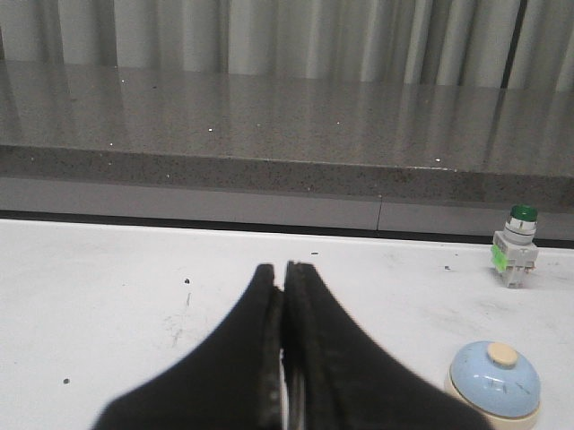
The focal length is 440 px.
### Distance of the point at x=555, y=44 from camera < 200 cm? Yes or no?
Yes

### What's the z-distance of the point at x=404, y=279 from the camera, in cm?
46.5

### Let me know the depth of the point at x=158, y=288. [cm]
42.9

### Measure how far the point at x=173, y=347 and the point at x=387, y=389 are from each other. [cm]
32.5

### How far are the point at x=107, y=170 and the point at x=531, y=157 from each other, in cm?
52.2

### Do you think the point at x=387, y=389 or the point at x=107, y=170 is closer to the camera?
point at x=387, y=389

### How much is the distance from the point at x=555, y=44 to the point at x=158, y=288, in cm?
109.9

